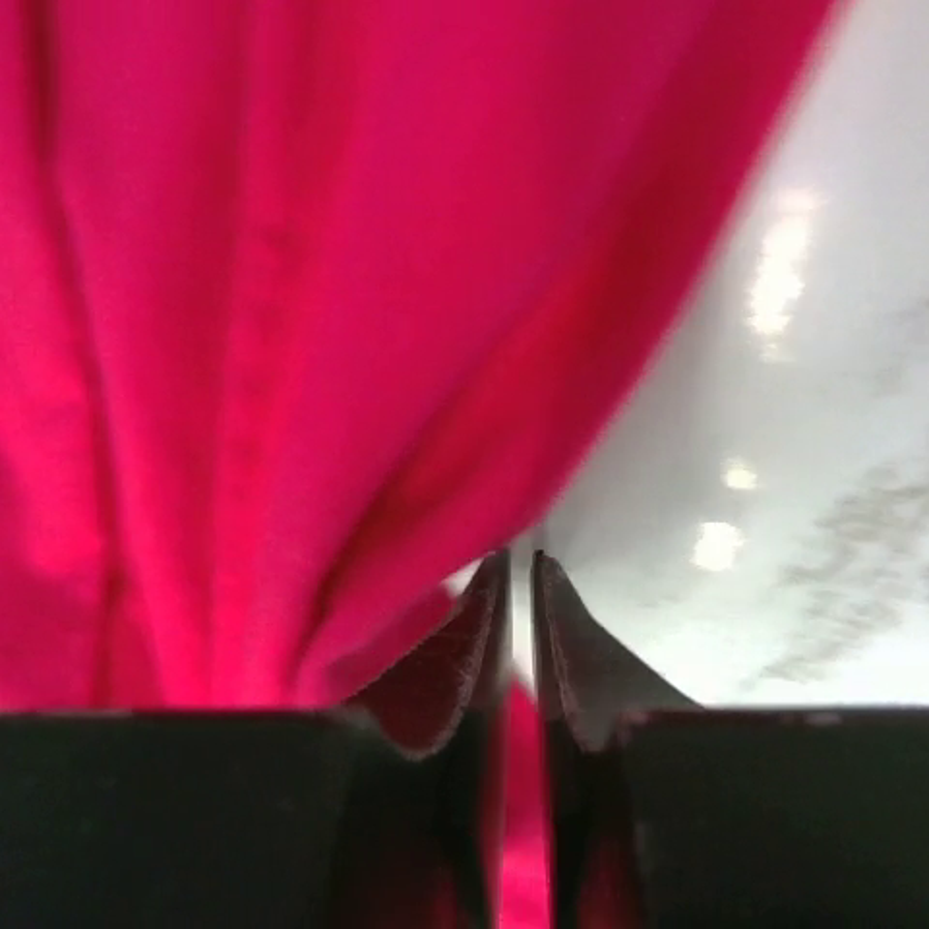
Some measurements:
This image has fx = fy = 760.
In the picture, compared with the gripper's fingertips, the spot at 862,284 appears higher.
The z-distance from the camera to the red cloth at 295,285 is 130 millimeters.
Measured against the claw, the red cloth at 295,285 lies left.
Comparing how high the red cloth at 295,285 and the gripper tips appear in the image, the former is higher.
